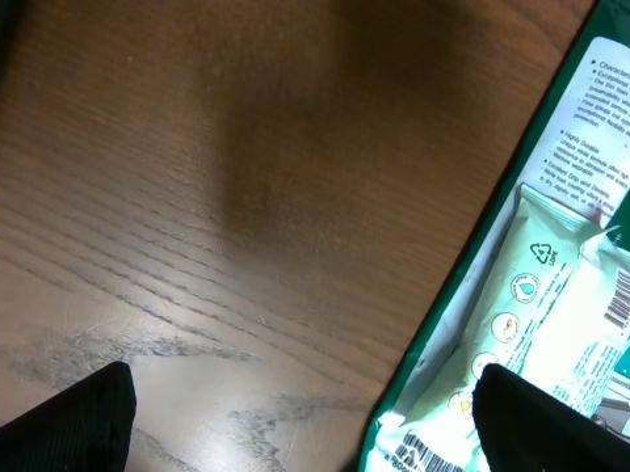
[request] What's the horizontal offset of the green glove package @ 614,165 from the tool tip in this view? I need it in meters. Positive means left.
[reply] -0.147
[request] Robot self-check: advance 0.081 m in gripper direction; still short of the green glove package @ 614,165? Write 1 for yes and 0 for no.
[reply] 1
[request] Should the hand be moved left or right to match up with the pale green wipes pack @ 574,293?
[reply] right
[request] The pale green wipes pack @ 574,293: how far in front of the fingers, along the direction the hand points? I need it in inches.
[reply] 3.3
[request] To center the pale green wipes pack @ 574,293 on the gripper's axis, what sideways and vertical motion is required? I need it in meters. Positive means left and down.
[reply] -0.119, 0.030
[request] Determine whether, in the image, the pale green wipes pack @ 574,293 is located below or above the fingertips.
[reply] above
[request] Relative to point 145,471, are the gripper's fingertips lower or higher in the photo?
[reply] higher
